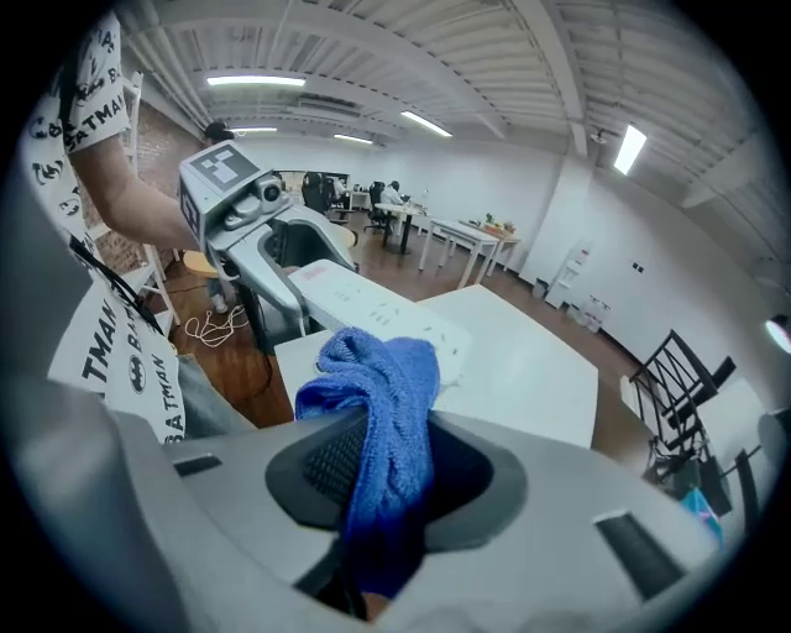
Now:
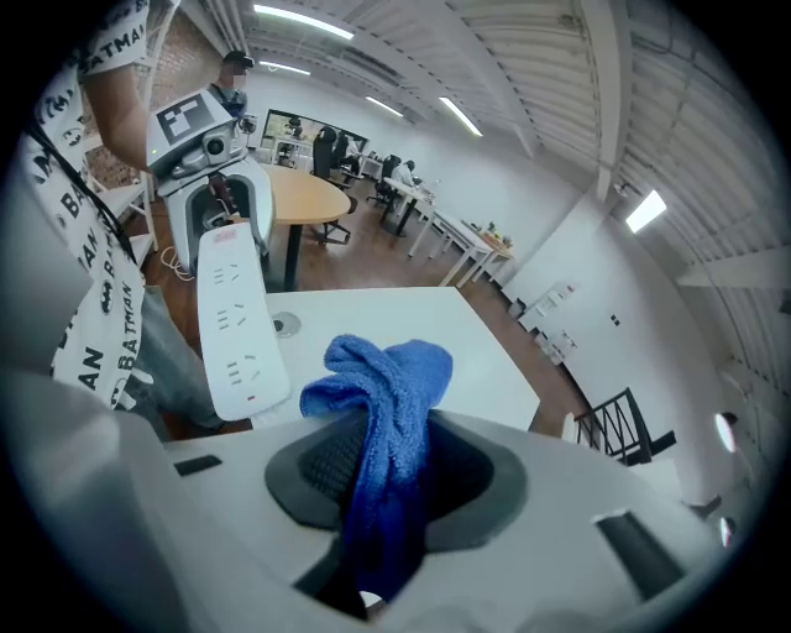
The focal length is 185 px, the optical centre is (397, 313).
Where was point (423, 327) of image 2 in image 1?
[464, 329]
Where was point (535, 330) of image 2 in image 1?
[564, 305]
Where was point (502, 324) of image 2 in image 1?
[532, 308]
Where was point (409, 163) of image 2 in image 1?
[393, 184]
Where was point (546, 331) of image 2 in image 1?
[576, 302]
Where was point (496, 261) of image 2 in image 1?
[504, 249]
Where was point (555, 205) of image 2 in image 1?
[543, 177]
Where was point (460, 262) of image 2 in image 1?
[471, 262]
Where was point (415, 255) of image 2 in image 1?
[425, 267]
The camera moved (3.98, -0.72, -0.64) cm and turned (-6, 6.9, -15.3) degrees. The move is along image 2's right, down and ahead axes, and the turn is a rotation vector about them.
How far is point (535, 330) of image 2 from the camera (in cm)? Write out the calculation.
Match in image 1: (564, 305)
Lens distortion: too large to triangulate
Depth by eye: about 320.2 cm
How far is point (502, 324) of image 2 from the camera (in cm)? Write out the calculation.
Match in image 1: (532, 308)
Lens distortion: too large to triangulate
Depth by eye: about 278.6 cm
